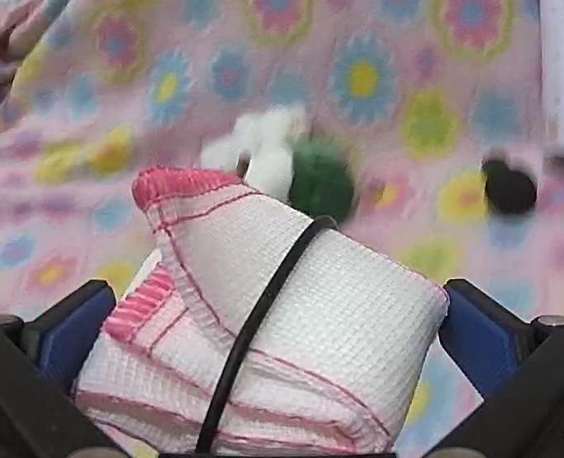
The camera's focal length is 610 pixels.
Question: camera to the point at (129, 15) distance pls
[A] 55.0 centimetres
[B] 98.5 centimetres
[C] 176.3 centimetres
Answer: [A] 55.0 centimetres

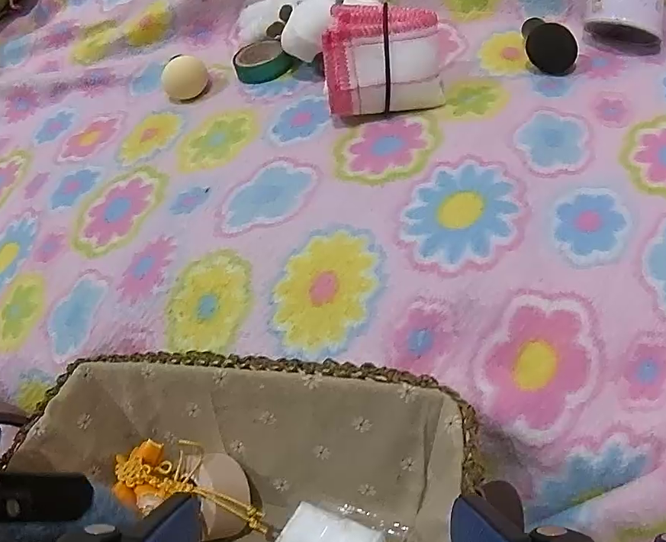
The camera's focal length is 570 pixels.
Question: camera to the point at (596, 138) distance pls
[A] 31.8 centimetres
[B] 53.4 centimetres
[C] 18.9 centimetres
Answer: [A] 31.8 centimetres

